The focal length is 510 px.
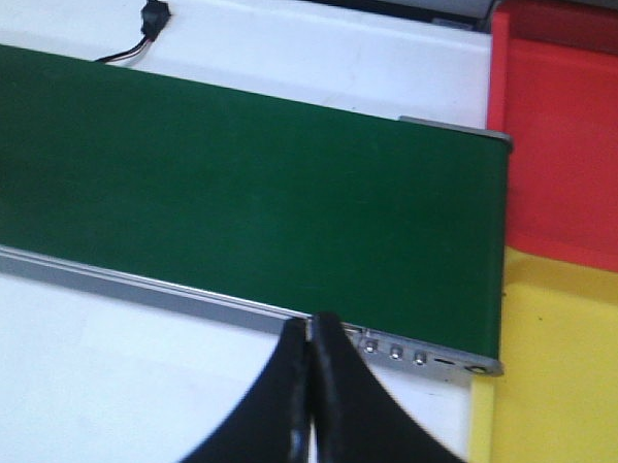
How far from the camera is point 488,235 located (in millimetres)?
316

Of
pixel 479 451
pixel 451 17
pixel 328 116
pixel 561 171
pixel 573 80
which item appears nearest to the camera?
pixel 479 451

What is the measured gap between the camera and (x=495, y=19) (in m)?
0.447

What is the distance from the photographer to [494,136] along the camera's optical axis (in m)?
0.344

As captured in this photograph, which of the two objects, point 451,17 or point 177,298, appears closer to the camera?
point 177,298

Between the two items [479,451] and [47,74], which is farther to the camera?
[47,74]

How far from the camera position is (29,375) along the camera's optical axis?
346 mm

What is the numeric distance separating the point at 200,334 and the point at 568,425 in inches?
9.85

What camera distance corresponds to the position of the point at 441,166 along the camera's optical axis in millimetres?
336

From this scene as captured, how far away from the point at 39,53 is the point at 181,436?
0.939 feet

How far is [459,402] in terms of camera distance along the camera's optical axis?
0.341 m

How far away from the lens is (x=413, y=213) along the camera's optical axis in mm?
322

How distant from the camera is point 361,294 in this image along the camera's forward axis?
0.983 feet

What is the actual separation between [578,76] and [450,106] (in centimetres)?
12.2

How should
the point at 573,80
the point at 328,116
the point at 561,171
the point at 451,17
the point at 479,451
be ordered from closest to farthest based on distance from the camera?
the point at 479,451 → the point at 328,116 → the point at 561,171 → the point at 573,80 → the point at 451,17

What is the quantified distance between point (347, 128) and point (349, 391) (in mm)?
283

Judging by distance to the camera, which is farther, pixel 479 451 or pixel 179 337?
pixel 179 337

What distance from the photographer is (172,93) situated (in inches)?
13.97

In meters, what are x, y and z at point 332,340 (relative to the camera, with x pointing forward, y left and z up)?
(0.099, -0.005, -0.021)

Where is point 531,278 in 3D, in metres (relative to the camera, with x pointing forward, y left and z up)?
(0.365, -0.159, -0.034)

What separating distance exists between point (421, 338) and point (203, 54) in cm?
32.2

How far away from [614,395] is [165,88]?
36.9 centimetres

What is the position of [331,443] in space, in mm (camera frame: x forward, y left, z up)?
(71, -3, -29)
